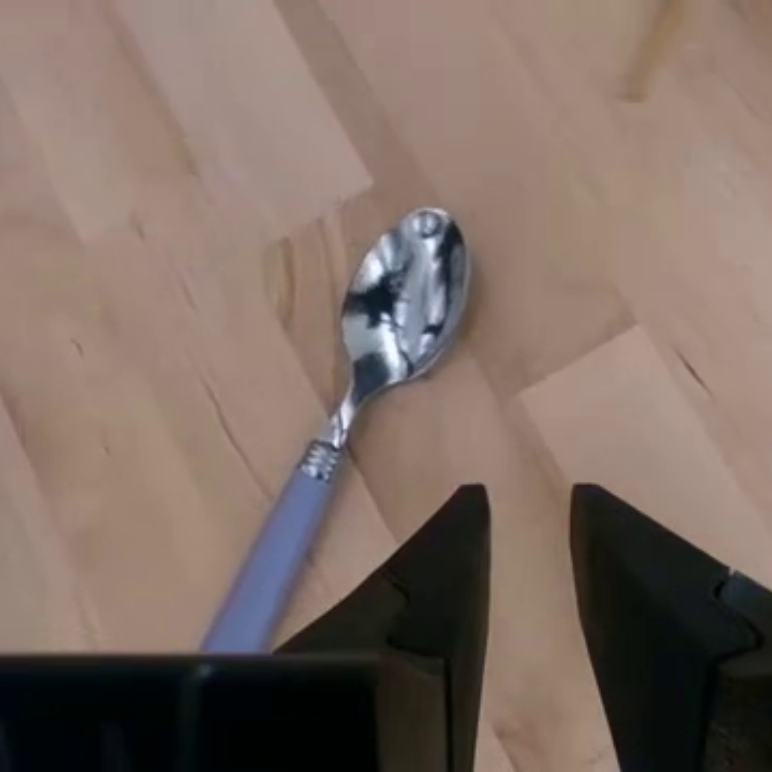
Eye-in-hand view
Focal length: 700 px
Operator: Is the axis the gripper points along more than 2 cm away from the spoon located at (408, 288)?
Robot: yep
Operator: Looking at this image, is the handle located at (251, 610) placed to the right or the left of the spoon located at (408, 288)?
Robot: left
Operator: Should the gripper move up or down in the image if it needs to get away from the handle located at (251, 610)?
Robot: up
Operator: Does a forward move of 4 cm leave the gripper's fingertips short of the handle located at (251, 610)?
Robot: yep
